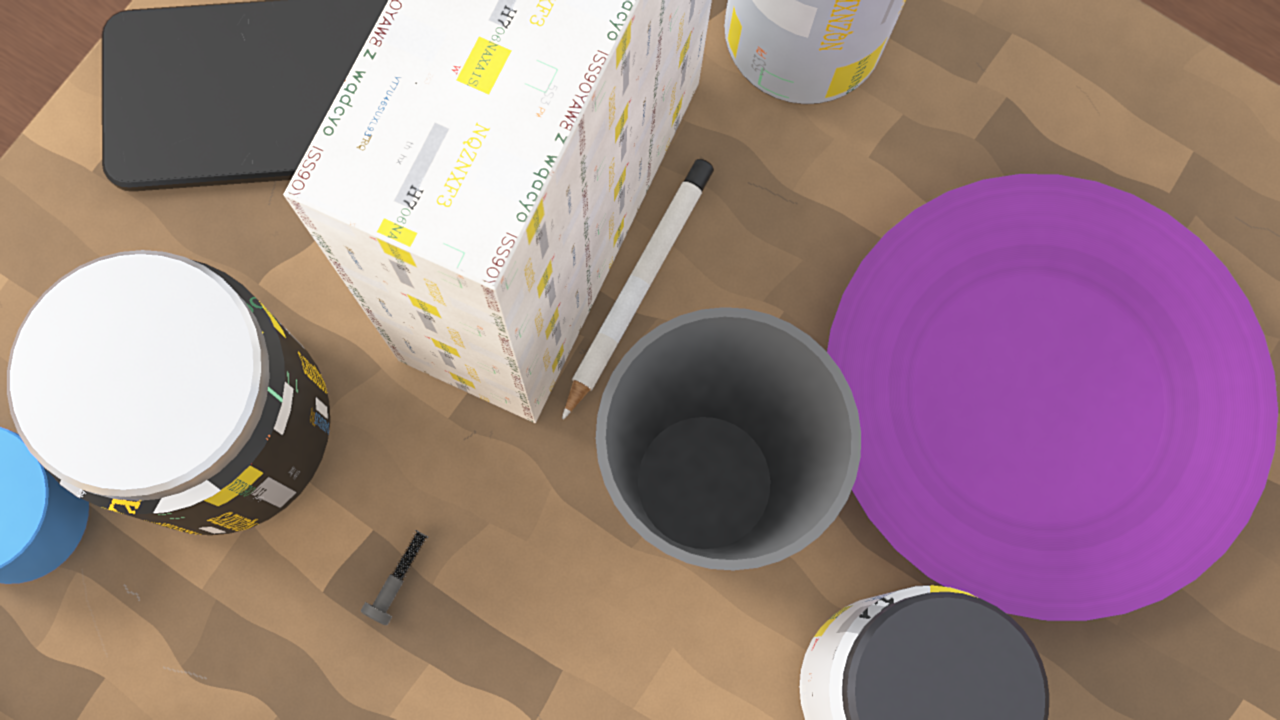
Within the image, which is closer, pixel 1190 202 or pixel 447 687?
pixel 447 687

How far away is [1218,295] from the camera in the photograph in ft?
1.75

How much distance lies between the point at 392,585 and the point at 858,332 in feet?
0.66

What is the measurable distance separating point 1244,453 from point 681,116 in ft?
0.83

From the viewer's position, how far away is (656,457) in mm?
529

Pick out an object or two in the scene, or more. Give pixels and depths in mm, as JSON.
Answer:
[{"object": "jar", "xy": [167, 394], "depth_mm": 431}, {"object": "pen", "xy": [639, 282], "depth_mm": 539}]

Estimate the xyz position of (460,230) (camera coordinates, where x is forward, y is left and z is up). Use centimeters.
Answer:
(34.6, 4.5, 3.2)

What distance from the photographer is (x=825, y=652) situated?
0.47m

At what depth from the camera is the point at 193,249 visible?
21.52 inches

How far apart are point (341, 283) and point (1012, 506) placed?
27.5 cm

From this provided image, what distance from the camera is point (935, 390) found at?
0.54 meters

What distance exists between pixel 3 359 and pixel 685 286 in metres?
0.27

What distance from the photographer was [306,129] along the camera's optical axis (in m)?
0.55

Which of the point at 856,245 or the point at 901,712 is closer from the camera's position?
the point at 901,712

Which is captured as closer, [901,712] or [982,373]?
[901,712]

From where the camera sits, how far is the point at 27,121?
120.3 centimetres

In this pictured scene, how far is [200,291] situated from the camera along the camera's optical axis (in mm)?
438

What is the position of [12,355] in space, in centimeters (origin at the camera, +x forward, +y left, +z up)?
(43.3, 19.7, 0.1)
